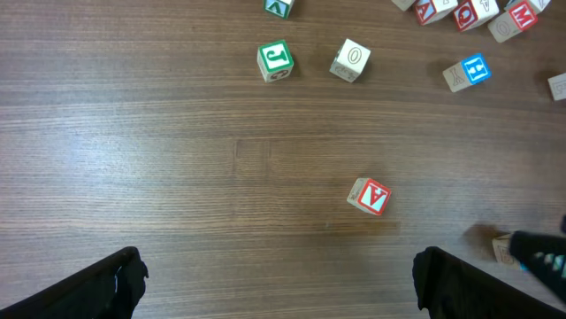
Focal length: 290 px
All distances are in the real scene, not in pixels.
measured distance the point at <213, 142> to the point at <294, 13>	17.8 cm
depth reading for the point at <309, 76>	33.1 cm
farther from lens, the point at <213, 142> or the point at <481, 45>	the point at <481, 45>
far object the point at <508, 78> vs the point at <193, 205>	the point at <508, 78>
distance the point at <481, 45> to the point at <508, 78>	5.5 cm
